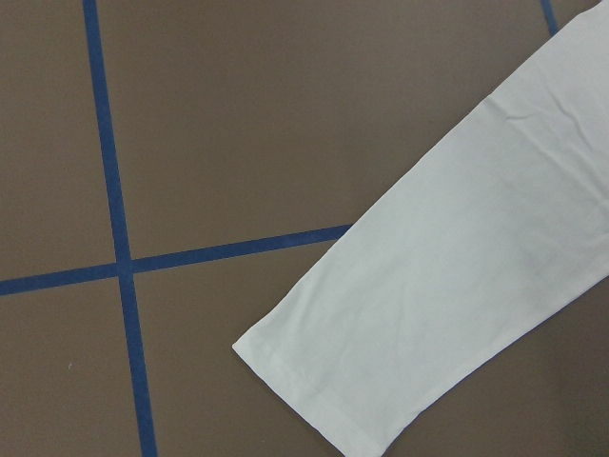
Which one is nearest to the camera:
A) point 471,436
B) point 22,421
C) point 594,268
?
point 22,421

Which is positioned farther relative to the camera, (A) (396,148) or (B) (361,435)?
(A) (396,148)

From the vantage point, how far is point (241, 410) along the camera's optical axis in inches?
12.18

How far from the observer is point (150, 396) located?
11.89 inches

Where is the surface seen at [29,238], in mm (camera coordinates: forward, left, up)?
(306, 191, -5)

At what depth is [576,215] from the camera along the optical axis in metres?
0.375

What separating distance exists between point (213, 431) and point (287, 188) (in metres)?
0.181

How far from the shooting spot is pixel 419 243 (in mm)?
350

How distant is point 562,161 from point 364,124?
0.178 meters

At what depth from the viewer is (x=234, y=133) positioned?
1.121 ft

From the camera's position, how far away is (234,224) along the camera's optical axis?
330 millimetres

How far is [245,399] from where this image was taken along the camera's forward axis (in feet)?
1.021

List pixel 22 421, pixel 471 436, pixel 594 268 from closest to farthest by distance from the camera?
pixel 22 421, pixel 471 436, pixel 594 268

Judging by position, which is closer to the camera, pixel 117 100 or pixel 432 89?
pixel 117 100

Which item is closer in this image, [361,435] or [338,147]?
[361,435]

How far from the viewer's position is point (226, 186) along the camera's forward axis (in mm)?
334

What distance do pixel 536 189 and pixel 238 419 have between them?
300mm

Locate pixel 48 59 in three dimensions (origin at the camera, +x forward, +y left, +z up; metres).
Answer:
(0.329, 0.192, 0.128)

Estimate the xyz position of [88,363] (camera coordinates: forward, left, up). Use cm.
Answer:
(29.9, 14.6, -8.9)

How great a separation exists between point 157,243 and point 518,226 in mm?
286

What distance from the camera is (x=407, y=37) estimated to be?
38.0 centimetres

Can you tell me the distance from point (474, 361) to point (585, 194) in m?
0.177

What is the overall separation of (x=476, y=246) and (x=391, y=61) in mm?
169
